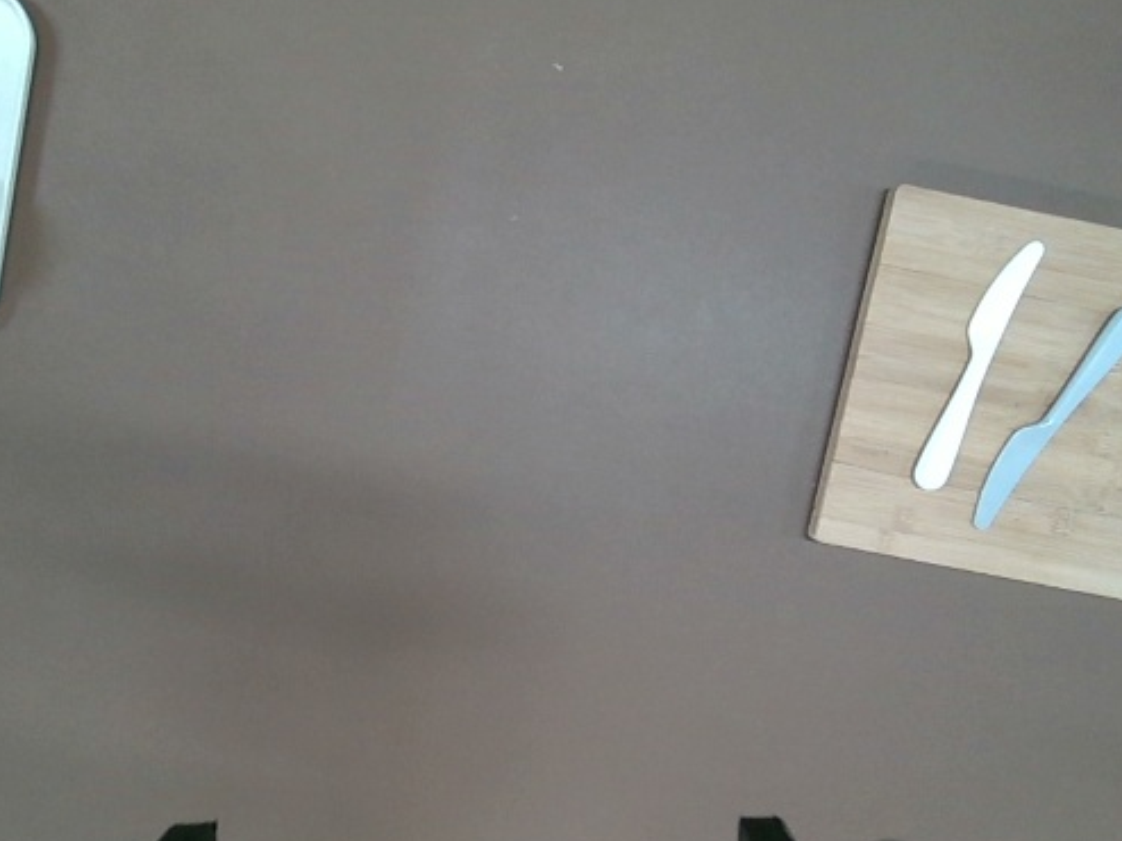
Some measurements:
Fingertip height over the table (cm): 44.5
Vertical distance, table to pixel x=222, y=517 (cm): 0.0
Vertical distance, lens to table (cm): 59.9
